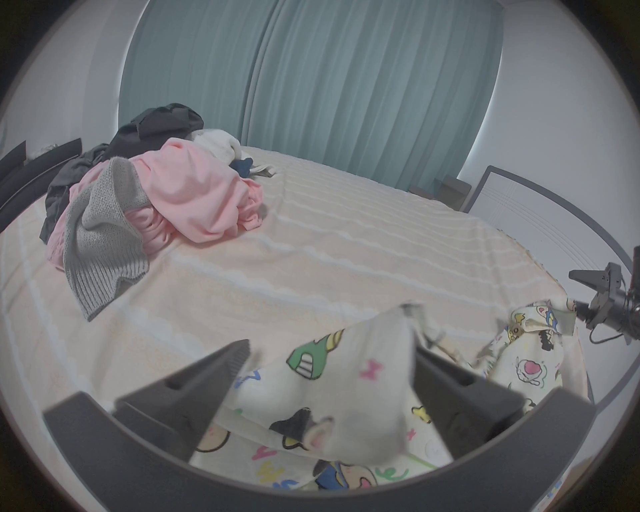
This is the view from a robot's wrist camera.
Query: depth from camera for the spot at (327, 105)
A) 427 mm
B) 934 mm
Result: B
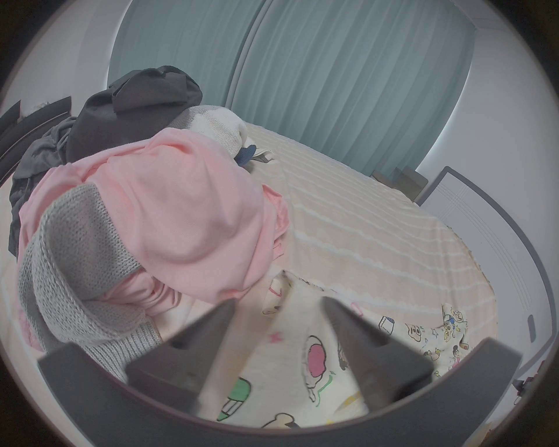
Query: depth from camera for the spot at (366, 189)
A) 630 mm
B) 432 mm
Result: A
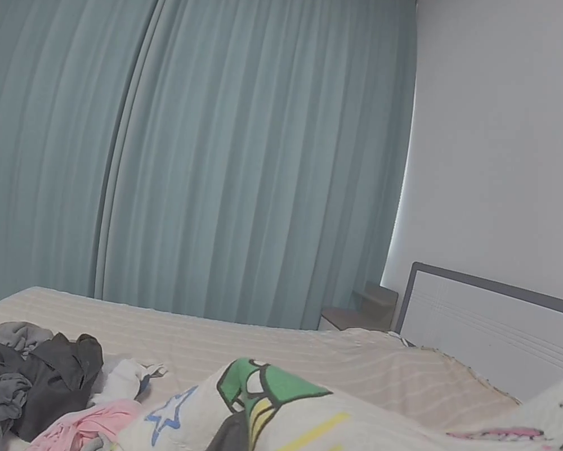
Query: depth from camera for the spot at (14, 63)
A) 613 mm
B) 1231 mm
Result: B
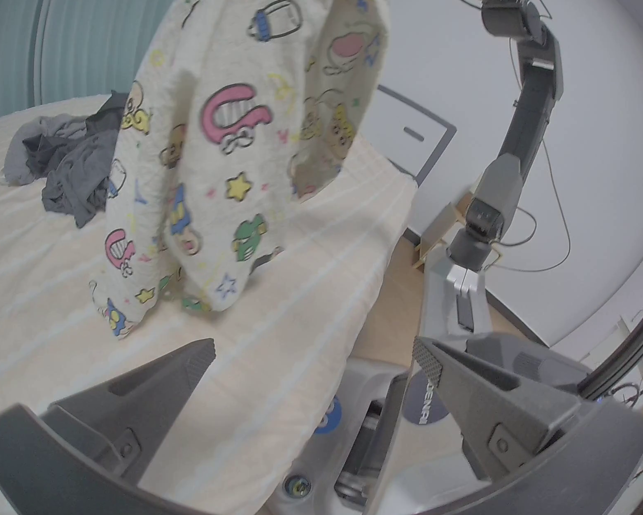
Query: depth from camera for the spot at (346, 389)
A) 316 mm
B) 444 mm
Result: B
